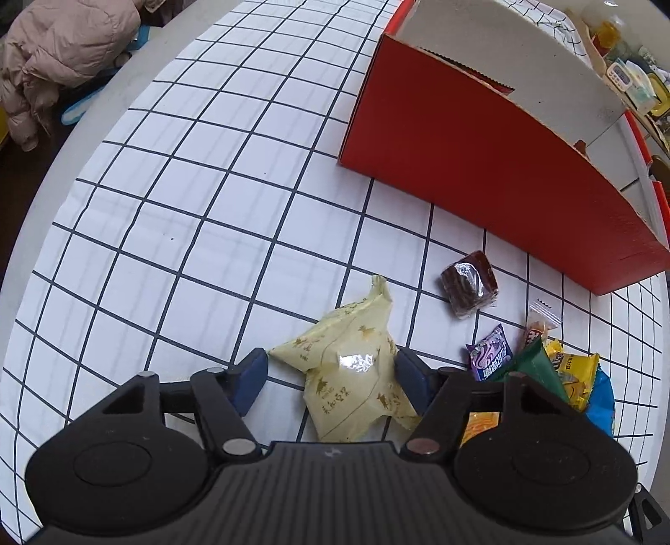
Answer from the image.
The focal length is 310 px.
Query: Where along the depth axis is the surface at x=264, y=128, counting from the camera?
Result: Looks like 21.0 cm.
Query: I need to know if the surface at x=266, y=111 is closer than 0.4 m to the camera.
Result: Yes.
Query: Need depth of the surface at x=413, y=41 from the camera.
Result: Close to 26.0 cm.
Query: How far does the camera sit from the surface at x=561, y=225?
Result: About 17.1 cm.
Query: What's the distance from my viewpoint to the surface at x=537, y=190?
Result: Depth: 15.4 cm.
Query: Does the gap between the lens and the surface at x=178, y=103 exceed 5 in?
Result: Yes.
